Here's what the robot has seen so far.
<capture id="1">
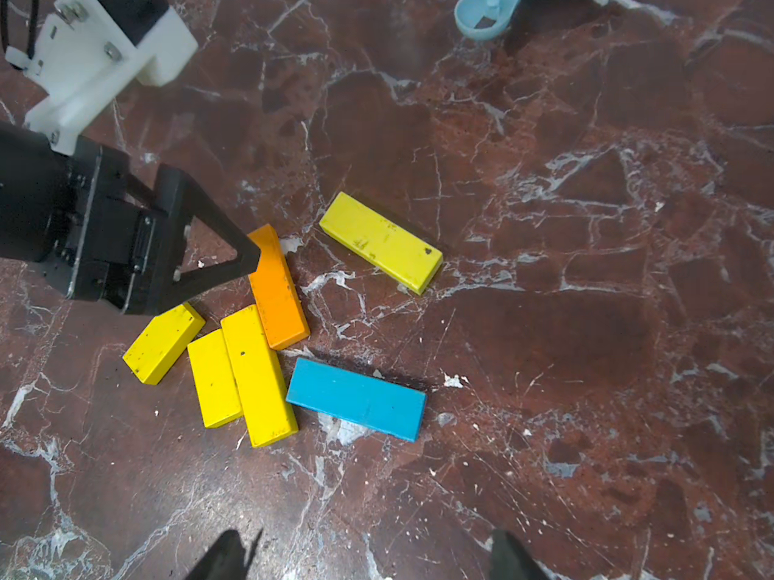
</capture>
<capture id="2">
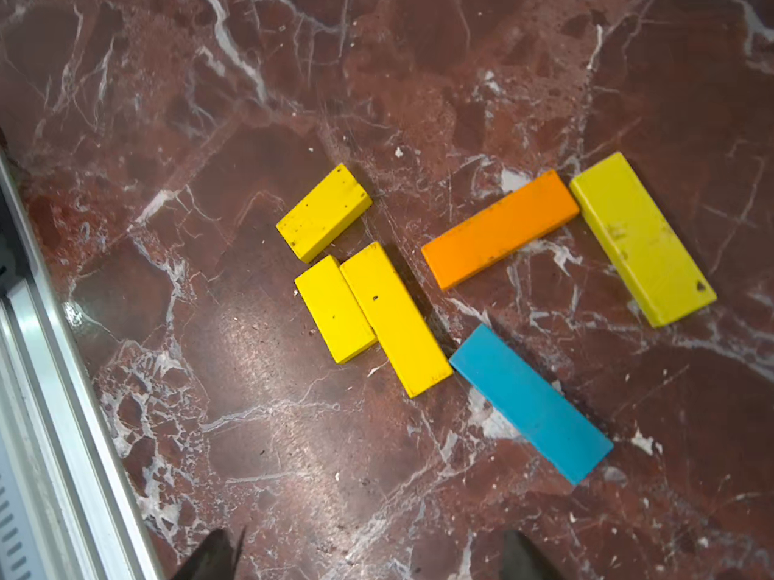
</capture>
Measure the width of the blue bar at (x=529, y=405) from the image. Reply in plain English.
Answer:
Best guess: 2.9 centimeters.
